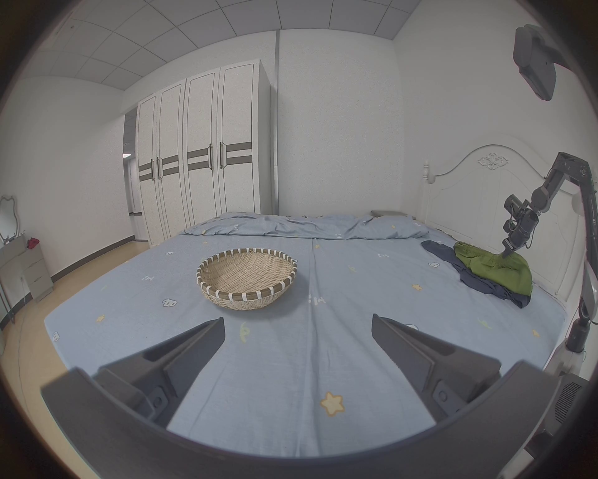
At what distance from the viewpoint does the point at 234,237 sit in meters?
0.891

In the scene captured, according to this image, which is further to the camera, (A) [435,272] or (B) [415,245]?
(B) [415,245]

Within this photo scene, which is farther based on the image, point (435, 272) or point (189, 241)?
point (189, 241)

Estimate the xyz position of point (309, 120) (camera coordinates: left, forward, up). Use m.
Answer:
(-0.121, 1.577, 1.347)

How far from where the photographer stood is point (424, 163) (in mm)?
1217

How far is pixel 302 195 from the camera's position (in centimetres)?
186.1

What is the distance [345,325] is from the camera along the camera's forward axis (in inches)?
12.54

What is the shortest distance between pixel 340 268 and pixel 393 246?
1.278ft

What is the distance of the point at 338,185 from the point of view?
1797 mm

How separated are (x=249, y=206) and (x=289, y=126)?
1.059m

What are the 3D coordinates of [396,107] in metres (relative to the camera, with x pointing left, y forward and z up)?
(-1.179, 1.427, 1.606)

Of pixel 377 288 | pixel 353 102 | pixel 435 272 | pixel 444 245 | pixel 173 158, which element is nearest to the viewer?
pixel 377 288

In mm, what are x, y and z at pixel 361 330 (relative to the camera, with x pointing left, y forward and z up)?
(-133, 303, -192)

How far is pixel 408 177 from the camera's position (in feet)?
5.174

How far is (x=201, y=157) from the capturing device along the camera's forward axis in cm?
127.0

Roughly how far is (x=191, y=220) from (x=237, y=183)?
2.138 feet

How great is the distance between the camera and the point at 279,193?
73.41 inches

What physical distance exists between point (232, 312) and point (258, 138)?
1375mm

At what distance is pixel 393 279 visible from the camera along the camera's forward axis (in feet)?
1.578

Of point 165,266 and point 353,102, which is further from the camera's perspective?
point 353,102

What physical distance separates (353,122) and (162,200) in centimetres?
229.6

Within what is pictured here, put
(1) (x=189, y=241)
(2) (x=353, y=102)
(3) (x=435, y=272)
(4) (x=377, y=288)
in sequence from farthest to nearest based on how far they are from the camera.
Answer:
(2) (x=353, y=102) > (1) (x=189, y=241) > (3) (x=435, y=272) > (4) (x=377, y=288)

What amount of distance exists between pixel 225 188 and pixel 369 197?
5.202 ft
